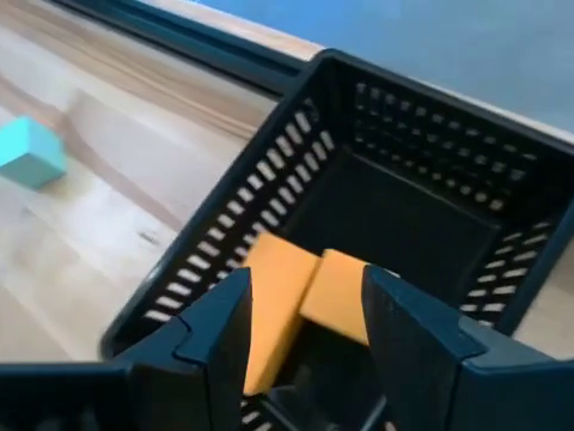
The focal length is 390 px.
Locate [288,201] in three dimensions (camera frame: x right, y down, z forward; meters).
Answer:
(0.001, -0.007, 0.195)

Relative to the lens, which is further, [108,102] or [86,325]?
[108,102]

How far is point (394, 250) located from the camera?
0.185 m

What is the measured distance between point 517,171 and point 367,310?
0.314 feet

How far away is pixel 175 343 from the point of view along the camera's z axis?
0.064m

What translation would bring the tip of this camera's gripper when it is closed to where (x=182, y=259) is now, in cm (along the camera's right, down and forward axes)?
(-4.9, -0.1, 4.5)

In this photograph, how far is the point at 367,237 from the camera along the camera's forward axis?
0.190 meters

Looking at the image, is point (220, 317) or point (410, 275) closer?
point (220, 317)

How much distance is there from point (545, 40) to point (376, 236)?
0.449 feet

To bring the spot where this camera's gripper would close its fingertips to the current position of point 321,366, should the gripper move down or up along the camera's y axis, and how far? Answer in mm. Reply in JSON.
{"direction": "down", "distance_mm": 49}

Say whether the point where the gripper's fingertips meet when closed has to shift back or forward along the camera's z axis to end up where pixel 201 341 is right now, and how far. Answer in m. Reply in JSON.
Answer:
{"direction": "back", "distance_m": 0.045}

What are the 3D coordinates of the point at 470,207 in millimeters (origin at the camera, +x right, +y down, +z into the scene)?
(85, -4, 182)

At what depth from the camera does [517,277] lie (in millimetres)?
134

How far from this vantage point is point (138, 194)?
234 millimetres

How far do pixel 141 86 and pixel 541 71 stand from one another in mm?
239

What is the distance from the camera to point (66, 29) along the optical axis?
30.8 cm

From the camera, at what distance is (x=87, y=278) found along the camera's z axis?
222 mm

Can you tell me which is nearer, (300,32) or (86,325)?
(86,325)

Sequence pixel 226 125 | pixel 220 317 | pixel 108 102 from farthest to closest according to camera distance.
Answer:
pixel 108 102
pixel 226 125
pixel 220 317

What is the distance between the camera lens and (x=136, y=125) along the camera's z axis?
254 mm

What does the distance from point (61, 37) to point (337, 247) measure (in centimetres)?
28.6

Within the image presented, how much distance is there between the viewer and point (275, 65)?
0.221m

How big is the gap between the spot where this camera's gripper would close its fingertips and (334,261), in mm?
49

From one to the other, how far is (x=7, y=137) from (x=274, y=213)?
18.5 centimetres

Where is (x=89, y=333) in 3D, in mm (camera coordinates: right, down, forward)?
(-110, 65, 210)

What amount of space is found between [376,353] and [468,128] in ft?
0.323

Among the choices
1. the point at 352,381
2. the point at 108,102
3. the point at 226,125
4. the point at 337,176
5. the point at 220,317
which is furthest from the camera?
the point at 108,102
